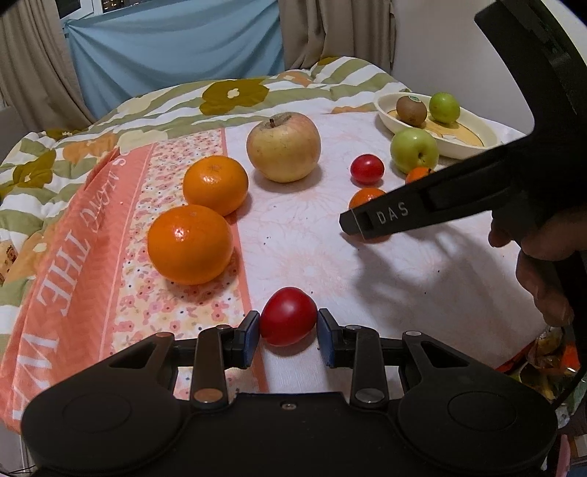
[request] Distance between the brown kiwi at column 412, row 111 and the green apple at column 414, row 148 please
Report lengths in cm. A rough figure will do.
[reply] 14 cm.
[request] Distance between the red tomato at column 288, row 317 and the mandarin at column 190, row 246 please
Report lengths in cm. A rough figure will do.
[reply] 8 cm.
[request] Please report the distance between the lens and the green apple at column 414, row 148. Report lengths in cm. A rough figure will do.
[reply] 24 cm.
